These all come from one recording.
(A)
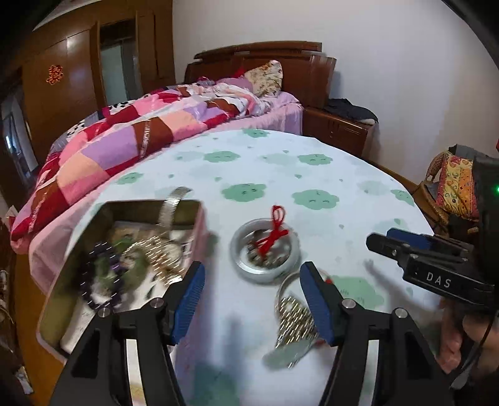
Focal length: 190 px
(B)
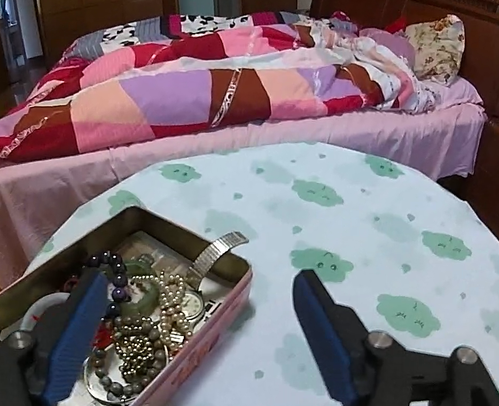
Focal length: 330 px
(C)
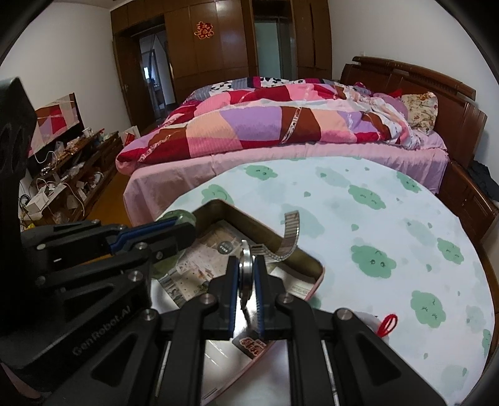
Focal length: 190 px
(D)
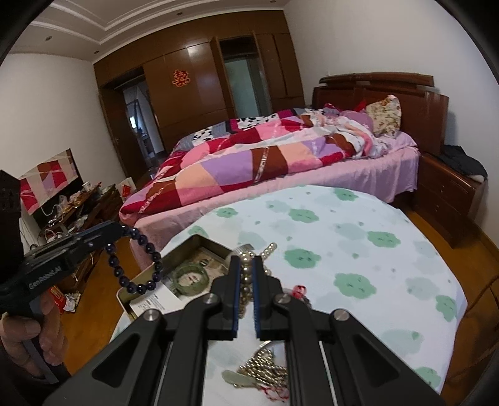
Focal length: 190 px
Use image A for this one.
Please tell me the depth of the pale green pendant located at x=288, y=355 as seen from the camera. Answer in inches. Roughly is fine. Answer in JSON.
{"answer_in": 5}
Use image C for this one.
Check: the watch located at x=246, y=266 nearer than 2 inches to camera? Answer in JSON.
{"answer": false}
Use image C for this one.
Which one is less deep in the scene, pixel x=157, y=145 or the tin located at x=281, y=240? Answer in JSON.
{"answer": "tin located at x=281, y=240"}
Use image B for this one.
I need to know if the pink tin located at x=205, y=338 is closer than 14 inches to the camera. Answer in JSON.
{"answer": true}
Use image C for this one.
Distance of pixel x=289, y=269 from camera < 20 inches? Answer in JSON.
{"answer": true}
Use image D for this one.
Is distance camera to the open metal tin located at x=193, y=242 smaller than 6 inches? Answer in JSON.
{"answer": false}
